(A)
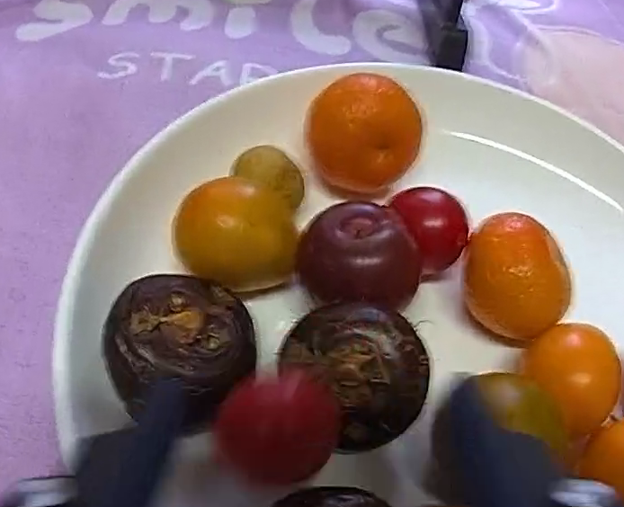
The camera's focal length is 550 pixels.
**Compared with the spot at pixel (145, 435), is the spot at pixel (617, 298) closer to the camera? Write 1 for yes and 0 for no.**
0

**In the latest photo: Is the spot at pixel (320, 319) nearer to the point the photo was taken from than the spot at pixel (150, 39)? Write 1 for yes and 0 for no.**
1

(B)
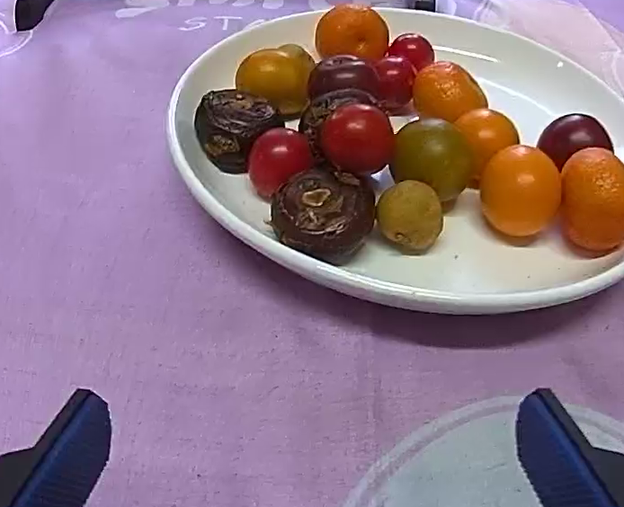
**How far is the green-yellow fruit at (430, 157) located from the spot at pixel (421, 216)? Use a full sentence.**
The Euclidean distance from the green-yellow fruit at (430, 157) to the spot at pixel (421, 216) measures 29 mm.

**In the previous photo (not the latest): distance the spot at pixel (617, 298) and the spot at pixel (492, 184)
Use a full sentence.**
The vector from the spot at pixel (617, 298) to the spot at pixel (492, 184) has a length of 73 mm.

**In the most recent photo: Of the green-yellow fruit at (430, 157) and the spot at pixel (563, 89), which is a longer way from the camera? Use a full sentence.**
Depth comparison of the green-yellow fruit at (430, 157) and the spot at pixel (563, 89): the farther is the spot at pixel (563, 89).

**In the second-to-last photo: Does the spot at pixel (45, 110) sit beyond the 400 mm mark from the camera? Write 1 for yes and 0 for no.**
0

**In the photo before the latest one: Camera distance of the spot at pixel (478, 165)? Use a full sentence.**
Looking through the camera, the spot at pixel (478, 165) is about 232 mm away.

